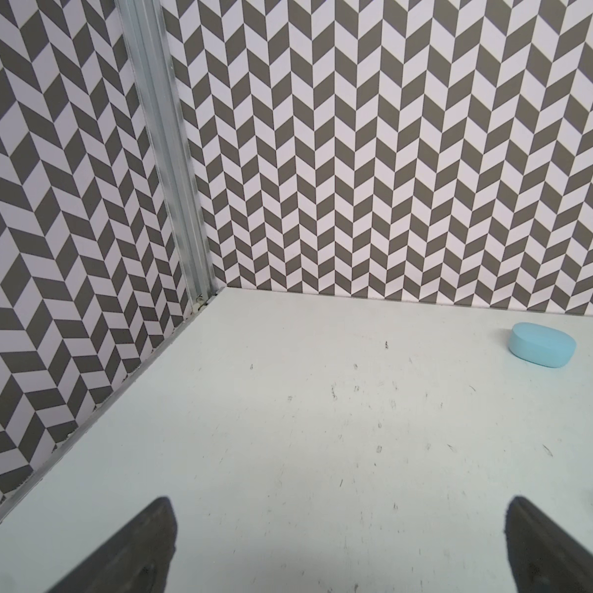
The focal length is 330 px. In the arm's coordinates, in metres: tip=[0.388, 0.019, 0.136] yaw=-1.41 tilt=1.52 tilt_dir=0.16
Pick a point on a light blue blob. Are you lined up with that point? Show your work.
Light blue blob: at (542, 345)
Spot straight below the gripper: below the image
Gap right in the image ≈ 0.216 m
Gap up in the image ≈ 0.222 m
Image right, in the arm's axes = (cos(yaw), sin(yaw)) = (cos(-1.41), sin(-1.41)) = (0.160, -0.987)
Image up, in the arm's axes = (-sin(yaw), cos(yaw)) = (0.987, 0.160)
Move = gap right × image right + gap up × image up = 0.216 × (0.160, -0.987) + 0.222 × (0.987, 0.160) = (0.254, -0.178) m
New position = tip + move = (0.388, 0.019) + (0.254, -0.178) = (0.642, -0.159) m
Distance to move = √(0.254² + (-0.178)²) = 0.310 m
Lined up (within 0.02 m)? 0.310 ≥ 0.02, so no
